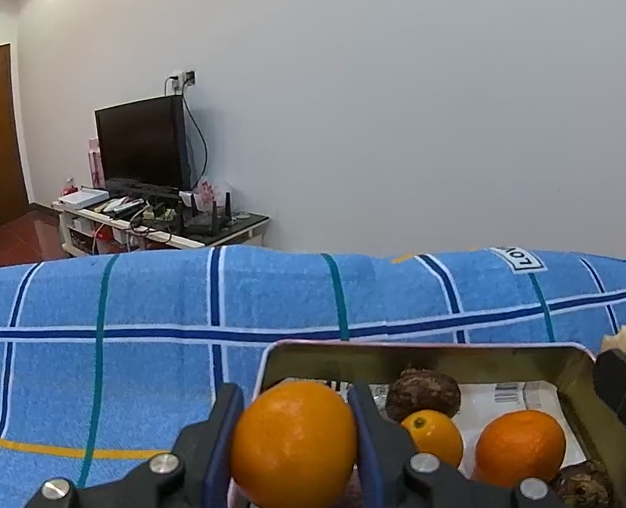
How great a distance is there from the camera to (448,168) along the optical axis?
3.562 feet

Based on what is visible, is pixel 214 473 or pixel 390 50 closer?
pixel 214 473

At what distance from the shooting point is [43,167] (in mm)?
2823

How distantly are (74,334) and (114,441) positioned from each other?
79 mm

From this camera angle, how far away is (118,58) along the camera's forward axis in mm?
1740

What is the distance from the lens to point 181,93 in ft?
5.020

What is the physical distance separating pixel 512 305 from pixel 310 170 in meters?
1.191

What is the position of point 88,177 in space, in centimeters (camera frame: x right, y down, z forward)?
(-163.6, -61.7, 233.2)

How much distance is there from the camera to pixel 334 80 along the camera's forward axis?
46.52 inches

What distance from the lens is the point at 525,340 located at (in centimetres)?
21.8

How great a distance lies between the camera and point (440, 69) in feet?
3.231

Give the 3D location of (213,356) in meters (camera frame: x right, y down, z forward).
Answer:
(-0.059, 0.060, 0.208)

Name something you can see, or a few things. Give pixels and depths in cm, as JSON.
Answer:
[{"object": "tin", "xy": [420, 356], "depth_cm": 18.9}]

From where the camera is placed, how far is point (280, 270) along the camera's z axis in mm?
237

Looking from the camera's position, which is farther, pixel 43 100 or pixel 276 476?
pixel 43 100

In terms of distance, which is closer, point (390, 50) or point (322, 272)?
point (322, 272)

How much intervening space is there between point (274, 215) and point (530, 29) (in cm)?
118.6

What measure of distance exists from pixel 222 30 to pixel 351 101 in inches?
26.70
